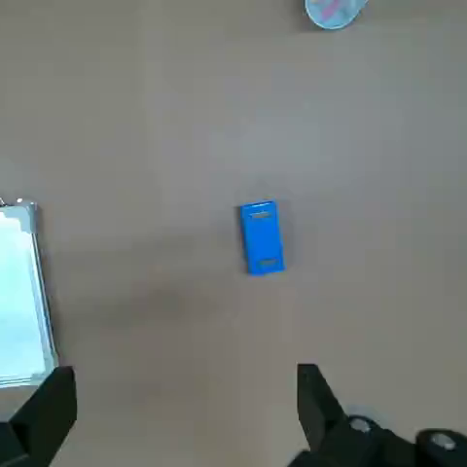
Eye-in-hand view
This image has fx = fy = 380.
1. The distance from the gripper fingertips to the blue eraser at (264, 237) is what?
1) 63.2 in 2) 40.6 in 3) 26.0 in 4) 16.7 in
4
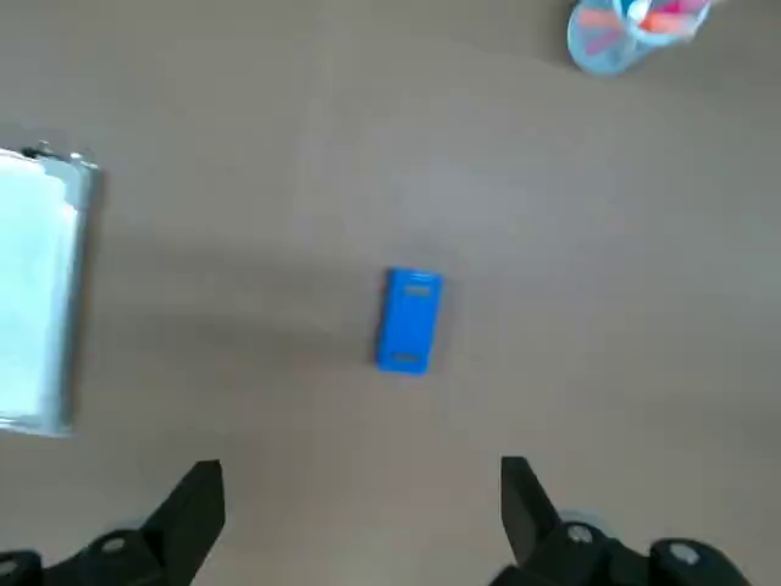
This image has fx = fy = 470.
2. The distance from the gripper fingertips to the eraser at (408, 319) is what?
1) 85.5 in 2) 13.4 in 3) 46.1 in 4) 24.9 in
2
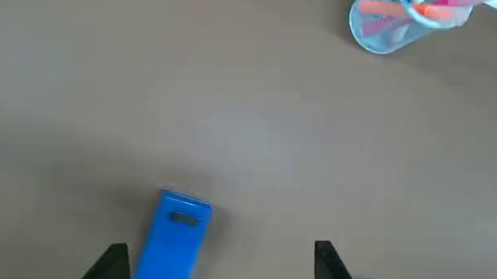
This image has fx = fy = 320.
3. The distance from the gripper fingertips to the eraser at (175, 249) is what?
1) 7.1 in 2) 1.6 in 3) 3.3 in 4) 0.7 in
1
